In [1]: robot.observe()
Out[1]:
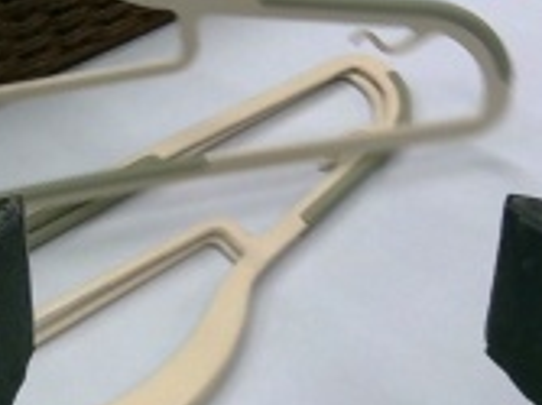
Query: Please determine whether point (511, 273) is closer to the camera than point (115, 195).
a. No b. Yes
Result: b. Yes
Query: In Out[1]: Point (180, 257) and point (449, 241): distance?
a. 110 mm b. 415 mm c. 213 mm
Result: a. 110 mm
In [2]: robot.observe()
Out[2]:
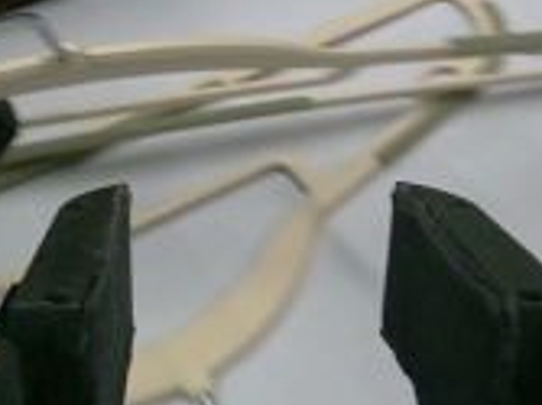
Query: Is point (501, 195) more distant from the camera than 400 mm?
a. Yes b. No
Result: b. No
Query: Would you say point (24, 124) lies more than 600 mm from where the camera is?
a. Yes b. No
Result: b. No
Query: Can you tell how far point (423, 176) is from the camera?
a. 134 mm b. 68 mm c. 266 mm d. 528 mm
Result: c. 266 mm
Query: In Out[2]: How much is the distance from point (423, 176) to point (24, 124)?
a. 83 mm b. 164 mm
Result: b. 164 mm
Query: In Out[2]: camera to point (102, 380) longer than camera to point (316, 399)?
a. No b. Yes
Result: a. No
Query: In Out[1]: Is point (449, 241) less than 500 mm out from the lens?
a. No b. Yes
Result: b. Yes
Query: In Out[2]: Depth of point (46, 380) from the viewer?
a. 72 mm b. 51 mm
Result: a. 72 mm
